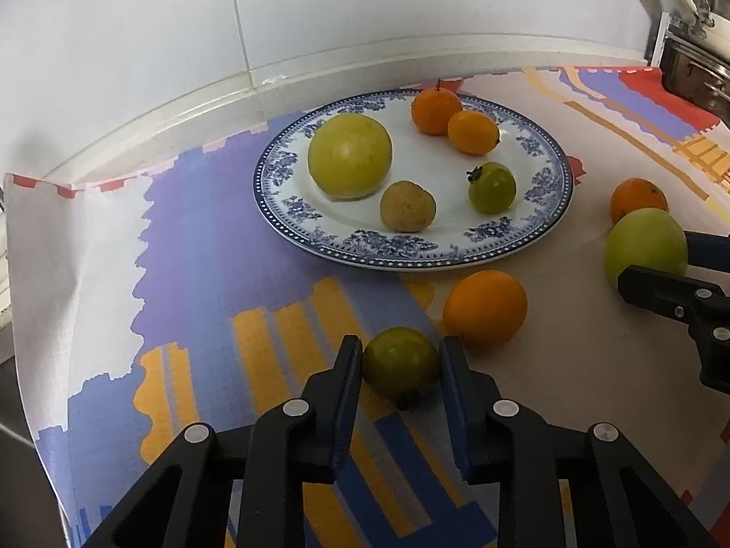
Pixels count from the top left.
**I'm about to grab the big yellow-green fruit located at (350, 149). How wide is it? Give it in m. No need to be exact. Number only.**
0.05

**What's the camera's distance to the large green fruit located at (647, 238)? Give it in m. No need to be exact. Number only.**
0.12

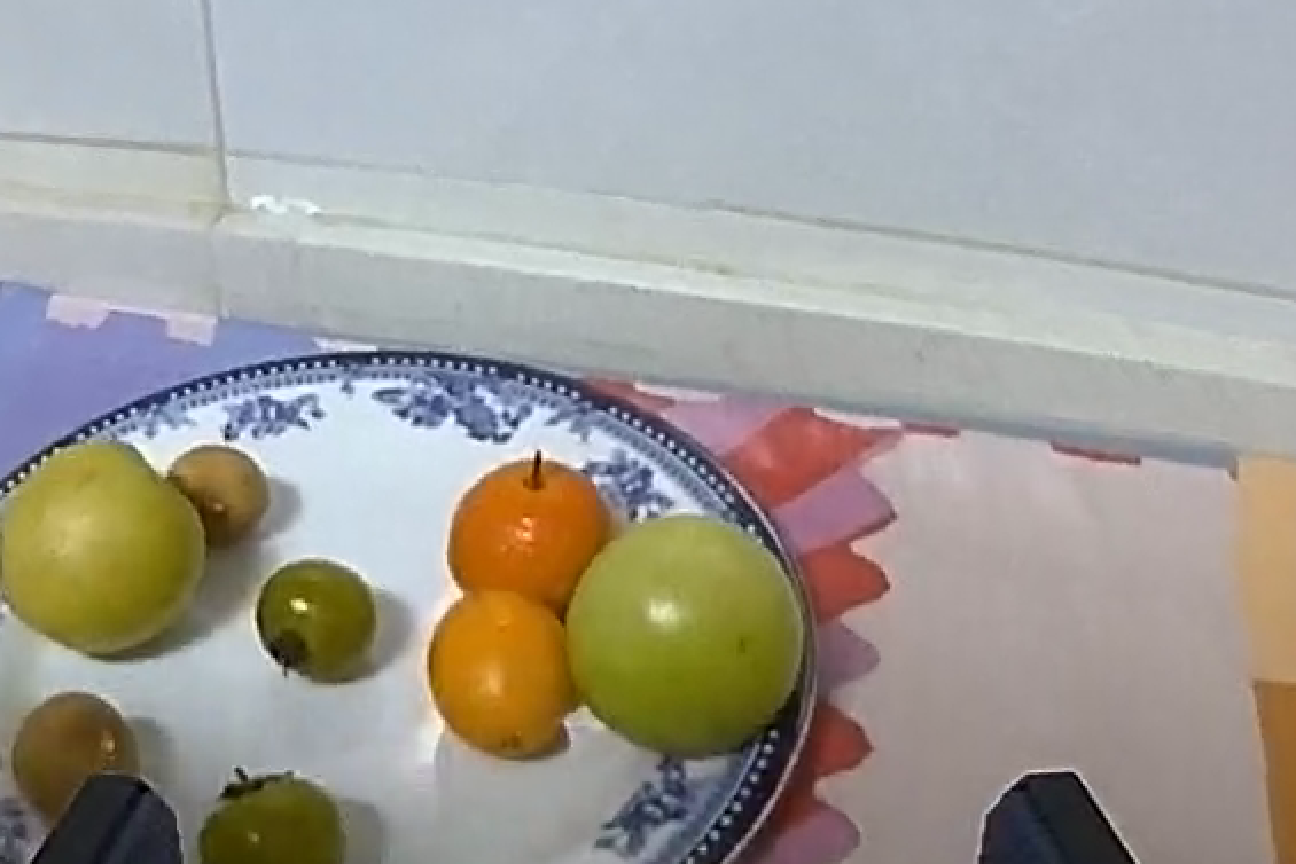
**I'm about to grab the large green fruit located at (680, 615). How wide is it? Give it in m. No need to be exact. Number only.**
0.05

**What's the camera's distance to the large green fruit located at (680, 615)? Give it in m. No need to be exact. Number only.**
0.28

